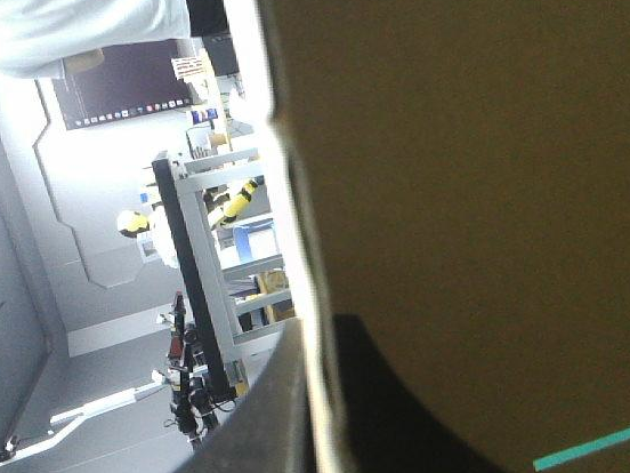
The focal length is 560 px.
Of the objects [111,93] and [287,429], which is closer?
[287,429]

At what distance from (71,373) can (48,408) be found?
36.2cm

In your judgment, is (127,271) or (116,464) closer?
(116,464)

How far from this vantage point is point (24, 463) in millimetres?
3859

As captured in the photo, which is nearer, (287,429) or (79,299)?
(287,429)

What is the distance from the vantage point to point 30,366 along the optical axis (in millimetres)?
4529

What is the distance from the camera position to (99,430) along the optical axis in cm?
400.2

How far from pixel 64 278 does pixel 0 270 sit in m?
0.469

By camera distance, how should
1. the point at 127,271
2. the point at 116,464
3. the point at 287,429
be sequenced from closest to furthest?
1. the point at 287,429
2. the point at 116,464
3. the point at 127,271

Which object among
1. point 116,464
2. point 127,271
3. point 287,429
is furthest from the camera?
point 127,271

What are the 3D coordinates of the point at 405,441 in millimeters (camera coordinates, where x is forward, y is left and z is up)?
(73, -12, -26)

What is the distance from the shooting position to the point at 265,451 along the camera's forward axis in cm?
7.2

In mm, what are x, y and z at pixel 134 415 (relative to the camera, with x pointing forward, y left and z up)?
(4072, 1271, -1255)

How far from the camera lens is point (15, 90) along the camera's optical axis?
4138 mm

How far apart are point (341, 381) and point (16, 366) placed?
192.52 inches

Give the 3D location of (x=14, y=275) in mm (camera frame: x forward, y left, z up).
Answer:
(4472, 2341, -303)

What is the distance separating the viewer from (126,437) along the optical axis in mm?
3924

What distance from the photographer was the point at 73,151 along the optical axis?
14.078ft

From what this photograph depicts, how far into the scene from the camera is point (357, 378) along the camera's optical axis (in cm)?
9.0

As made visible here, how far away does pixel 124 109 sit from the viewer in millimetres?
4211

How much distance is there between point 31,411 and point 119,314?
0.931 m

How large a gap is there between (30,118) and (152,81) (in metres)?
0.942

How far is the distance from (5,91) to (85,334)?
199.7 cm
